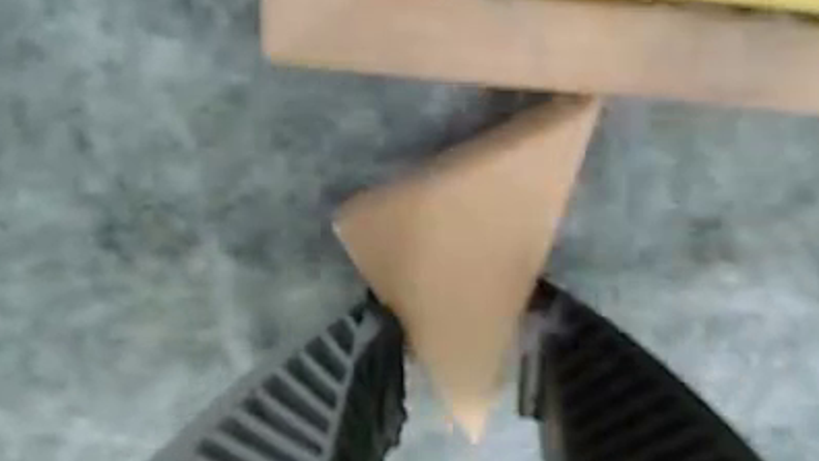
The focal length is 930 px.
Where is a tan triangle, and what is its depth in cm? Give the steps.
Location: (470, 238)
Edge pixels: (342, 205), (540, 272)
Size in pixels = sqrt((540 - 342)**2 + (272 - 205)**2) = 209 px
Actual size ~ 2.5 cm
Distance = focal length * actual size / size in pixels = 930 * 2.5 / 209 = 11.1 cm
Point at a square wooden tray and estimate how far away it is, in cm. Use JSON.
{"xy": [685, 52], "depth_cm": 10.4}
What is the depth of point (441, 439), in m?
0.131
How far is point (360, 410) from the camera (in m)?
0.103
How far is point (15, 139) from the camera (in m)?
0.102
